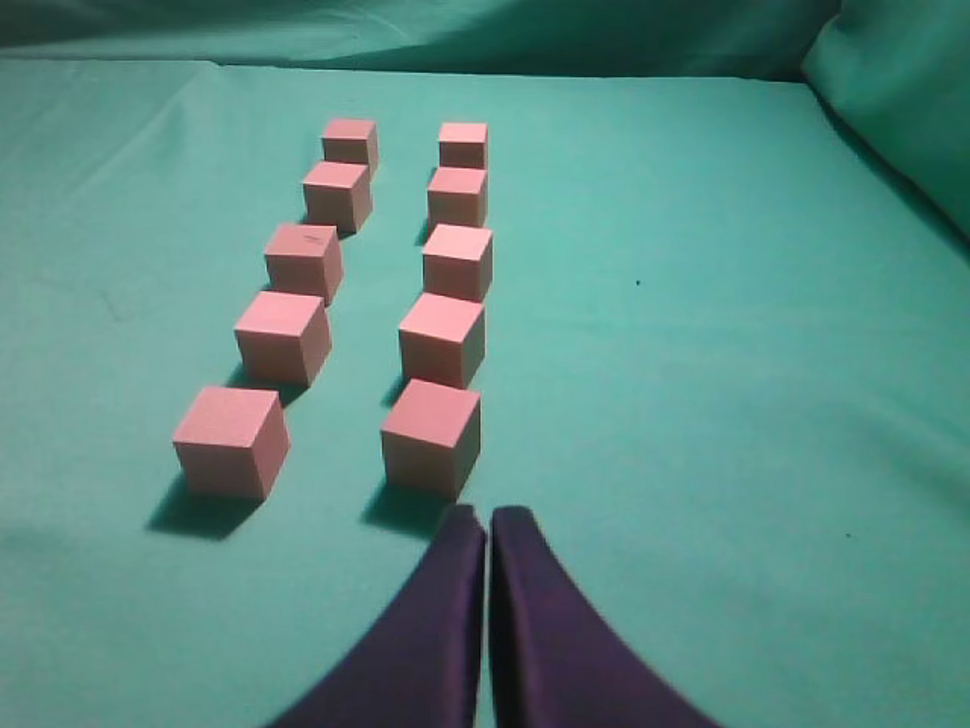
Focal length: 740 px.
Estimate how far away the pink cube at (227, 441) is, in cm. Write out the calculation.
Physical span ≈ 4.3 cm
Endpoints: (173, 437), (288, 446)
Span in the image = √((288 - 173)² + (446 - 437)²) = 115 px
Depth = focal length · physical span / span in the image = 740 · 4.3 / 115 = 27.7 cm
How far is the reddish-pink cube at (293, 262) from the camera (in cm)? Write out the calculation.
Physical span ≈ 3.9 cm
Endpoints: (266, 261), (342, 266)
Span in the image = √((342 - 266)² + (266 - 261)²) = 76 px
Depth = focal length · physical span / span in the image = 740 · 3.9 / 76 = 38.0 cm
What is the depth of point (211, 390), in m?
0.280
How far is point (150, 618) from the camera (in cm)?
23.8
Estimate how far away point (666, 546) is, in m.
0.259
